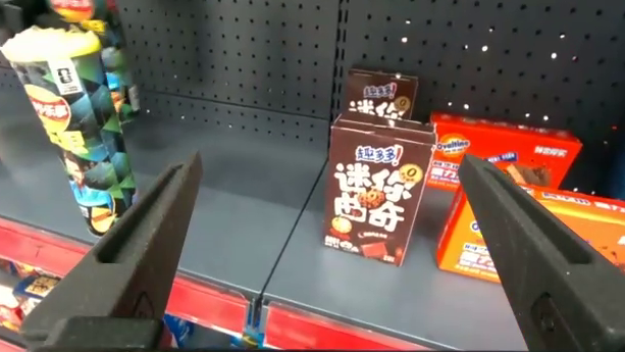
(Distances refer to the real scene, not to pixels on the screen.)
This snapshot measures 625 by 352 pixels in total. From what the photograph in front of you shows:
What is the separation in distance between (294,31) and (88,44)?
0.843 feet

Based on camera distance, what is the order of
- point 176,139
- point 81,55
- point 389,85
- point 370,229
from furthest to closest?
1. point 176,139
2. point 389,85
3. point 370,229
4. point 81,55

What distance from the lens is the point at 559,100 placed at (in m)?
0.405

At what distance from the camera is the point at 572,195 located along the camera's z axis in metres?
0.302

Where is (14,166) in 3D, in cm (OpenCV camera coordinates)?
(-43.5, -1.3, 47.9)

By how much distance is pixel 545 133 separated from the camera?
1.353 feet

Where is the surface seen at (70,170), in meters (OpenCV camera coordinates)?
(-0.237, -0.005, 0.323)

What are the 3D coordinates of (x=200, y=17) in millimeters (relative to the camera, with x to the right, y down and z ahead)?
(-165, -233, 483)

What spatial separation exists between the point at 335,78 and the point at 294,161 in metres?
0.138

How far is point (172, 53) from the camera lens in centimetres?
53.3

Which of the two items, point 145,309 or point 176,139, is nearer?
point 145,309

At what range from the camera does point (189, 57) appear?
1.715ft

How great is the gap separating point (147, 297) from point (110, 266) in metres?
0.012

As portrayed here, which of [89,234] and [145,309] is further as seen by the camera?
[89,234]

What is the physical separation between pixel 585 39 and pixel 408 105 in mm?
199

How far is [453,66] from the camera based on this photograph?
0.422 meters

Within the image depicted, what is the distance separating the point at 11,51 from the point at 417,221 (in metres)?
0.426

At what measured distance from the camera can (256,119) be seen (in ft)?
1.775

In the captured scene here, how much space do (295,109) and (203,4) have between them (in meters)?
0.199

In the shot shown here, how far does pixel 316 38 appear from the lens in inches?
17.70

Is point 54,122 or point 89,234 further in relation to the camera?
point 89,234

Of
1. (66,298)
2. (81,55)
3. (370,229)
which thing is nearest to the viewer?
(66,298)

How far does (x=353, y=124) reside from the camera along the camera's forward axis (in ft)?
0.967
